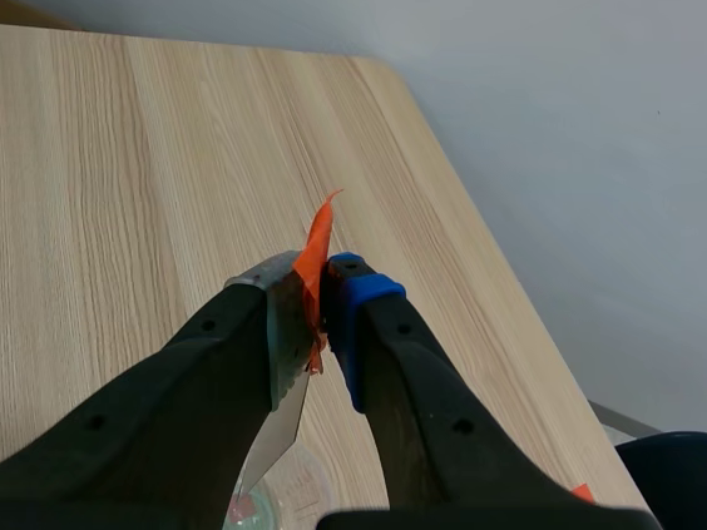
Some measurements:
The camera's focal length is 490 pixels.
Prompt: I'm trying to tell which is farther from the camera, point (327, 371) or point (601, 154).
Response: point (601, 154)

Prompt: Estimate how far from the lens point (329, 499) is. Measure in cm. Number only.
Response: 40.1

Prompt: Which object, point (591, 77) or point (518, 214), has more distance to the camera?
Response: point (518, 214)

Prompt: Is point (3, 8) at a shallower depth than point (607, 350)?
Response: Yes

